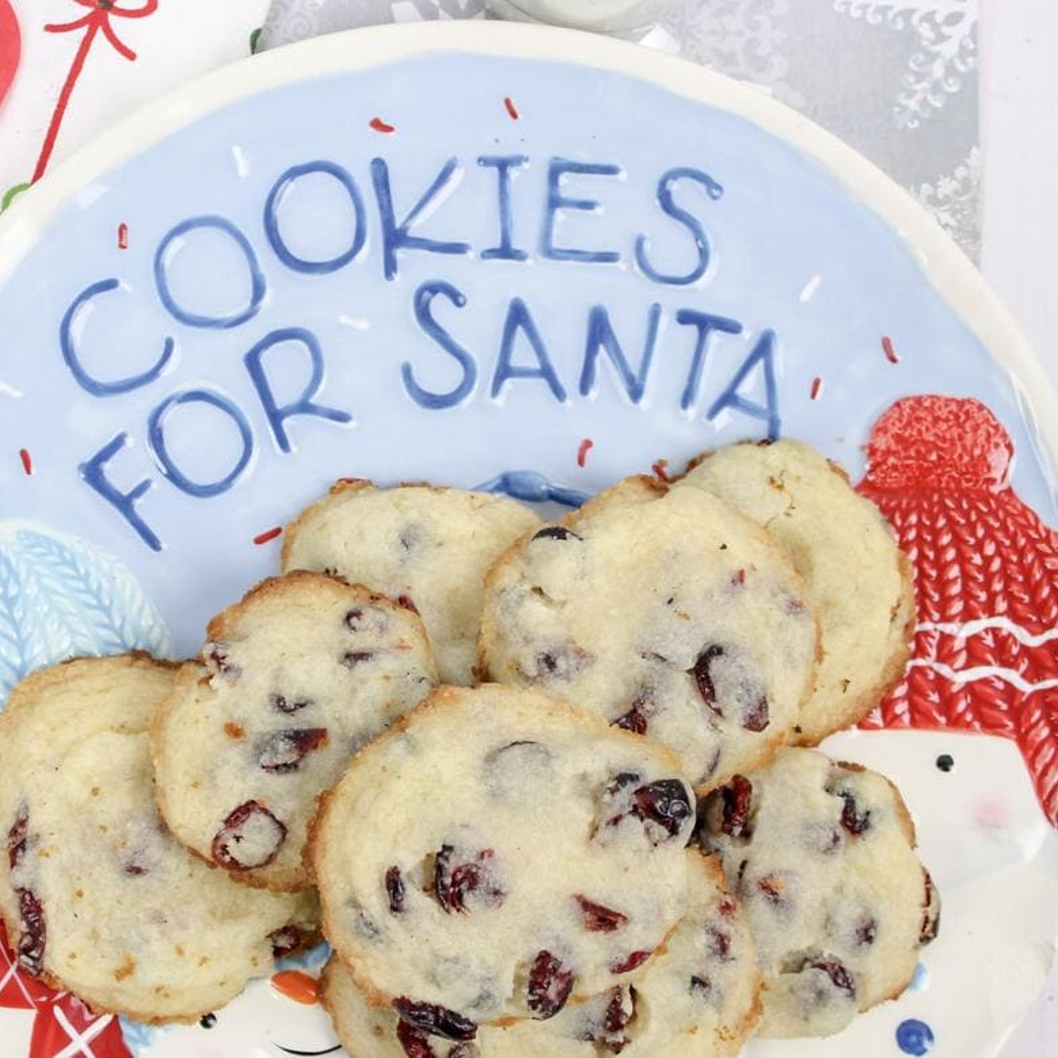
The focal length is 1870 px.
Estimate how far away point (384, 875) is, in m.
0.329
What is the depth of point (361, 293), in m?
0.385
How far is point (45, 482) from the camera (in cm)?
38.2
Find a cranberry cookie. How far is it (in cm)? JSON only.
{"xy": [501, 859], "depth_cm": 32.8}
